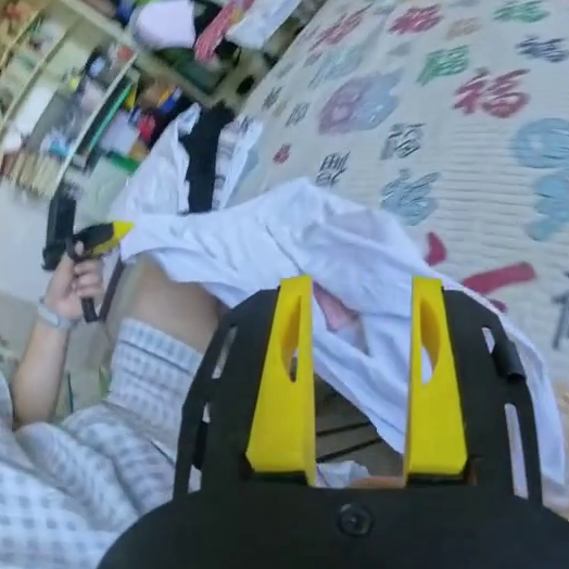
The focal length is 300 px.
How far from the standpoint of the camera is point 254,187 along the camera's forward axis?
0.60 meters

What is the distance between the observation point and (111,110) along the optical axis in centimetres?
181.0

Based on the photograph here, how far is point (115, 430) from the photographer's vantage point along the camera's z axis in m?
0.28

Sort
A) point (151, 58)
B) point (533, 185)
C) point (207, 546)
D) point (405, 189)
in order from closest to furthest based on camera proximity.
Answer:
point (207, 546) → point (533, 185) → point (405, 189) → point (151, 58)

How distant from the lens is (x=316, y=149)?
50.1 centimetres

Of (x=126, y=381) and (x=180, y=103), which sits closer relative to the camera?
(x=126, y=381)

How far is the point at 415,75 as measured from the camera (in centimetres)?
40.3

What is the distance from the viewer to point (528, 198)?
9.45 inches

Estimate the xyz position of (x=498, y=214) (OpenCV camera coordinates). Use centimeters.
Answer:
(22.0, -7.6, 26.0)

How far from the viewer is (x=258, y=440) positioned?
0.217ft

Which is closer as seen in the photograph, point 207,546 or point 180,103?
point 207,546

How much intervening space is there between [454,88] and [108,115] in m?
2.26

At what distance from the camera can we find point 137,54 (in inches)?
65.98

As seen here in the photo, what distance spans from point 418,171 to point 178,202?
471 mm

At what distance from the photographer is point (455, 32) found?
1.229 feet

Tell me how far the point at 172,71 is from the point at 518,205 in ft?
7.76

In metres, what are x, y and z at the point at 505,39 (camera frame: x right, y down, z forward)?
(0.318, -0.395, 0.300)

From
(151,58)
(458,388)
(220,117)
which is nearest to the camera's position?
(458,388)

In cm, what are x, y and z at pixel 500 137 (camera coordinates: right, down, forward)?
(24.7, -18.1, 27.7)

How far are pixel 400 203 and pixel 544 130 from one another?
20.3 cm

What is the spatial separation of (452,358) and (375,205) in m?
0.33

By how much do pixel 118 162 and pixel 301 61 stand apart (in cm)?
184.2

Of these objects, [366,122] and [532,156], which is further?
[366,122]
